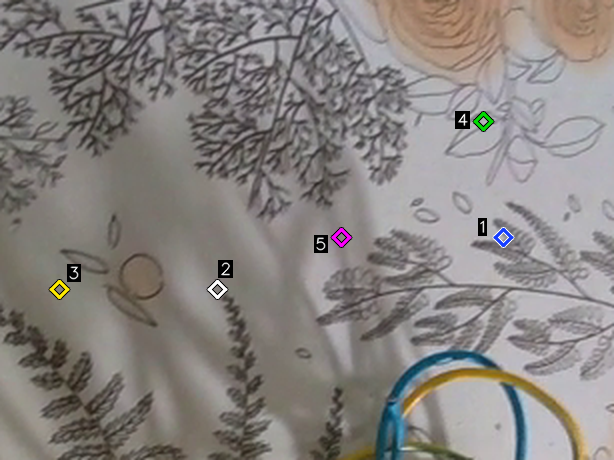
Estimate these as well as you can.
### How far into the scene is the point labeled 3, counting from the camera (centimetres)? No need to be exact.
12 cm

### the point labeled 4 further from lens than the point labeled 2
yes

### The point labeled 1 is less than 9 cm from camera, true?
no

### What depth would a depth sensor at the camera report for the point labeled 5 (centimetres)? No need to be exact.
15 cm

